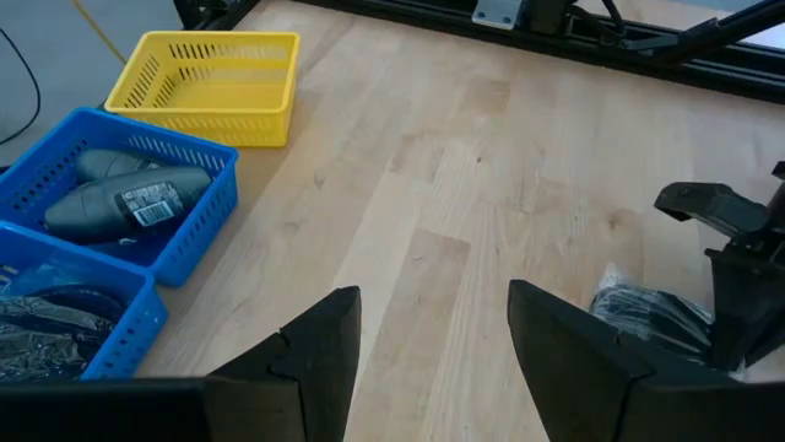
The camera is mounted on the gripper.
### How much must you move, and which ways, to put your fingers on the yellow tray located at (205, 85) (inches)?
Left 8.4 inches, up 2.0 inches, forward 13.7 inches

